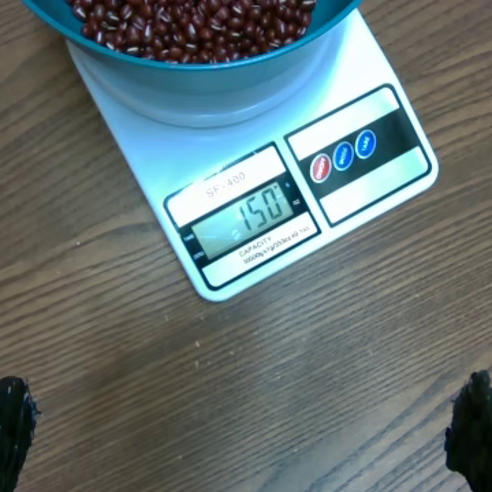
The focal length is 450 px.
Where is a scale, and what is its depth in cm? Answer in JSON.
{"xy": [271, 166], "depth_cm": 23.7}
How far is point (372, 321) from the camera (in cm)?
25.3
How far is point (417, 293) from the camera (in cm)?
25.6
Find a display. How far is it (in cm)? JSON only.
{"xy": [258, 211], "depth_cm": 23.7}
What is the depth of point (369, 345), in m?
0.252
